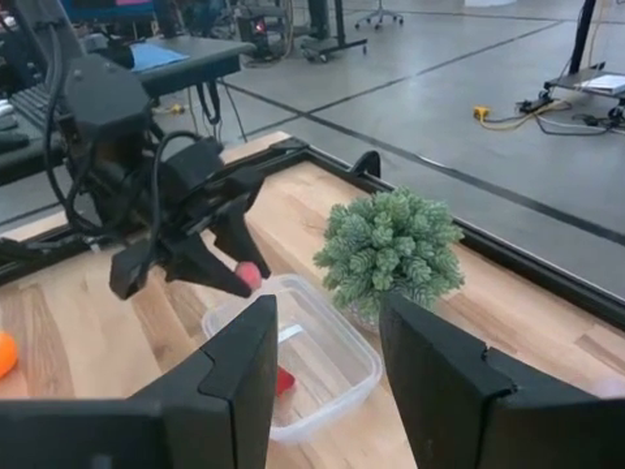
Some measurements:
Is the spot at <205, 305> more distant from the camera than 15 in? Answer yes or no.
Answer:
yes
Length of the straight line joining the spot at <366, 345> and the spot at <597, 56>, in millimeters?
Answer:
4132 mm
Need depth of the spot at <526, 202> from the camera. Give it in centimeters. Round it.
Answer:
219 cm
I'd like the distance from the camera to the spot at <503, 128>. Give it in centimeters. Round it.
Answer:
293 cm
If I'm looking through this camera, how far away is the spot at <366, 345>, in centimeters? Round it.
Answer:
39 cm
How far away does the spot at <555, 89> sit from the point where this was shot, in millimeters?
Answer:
3251 mm
